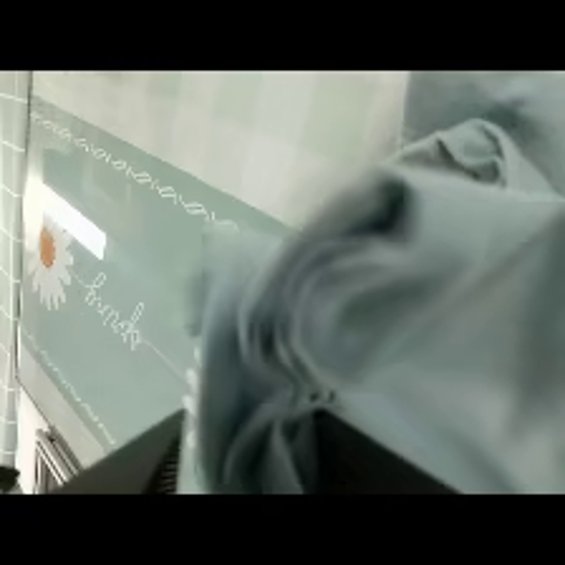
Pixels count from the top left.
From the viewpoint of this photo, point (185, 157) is 0.353 metres away.
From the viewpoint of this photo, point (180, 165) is 0.359 metres away.
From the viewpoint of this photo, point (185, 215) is 0.363 metres away.
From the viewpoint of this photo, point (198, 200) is 0.350 metres away.
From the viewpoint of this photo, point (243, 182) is 0.314 metres away.
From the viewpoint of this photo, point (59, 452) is 0.607 metres away.
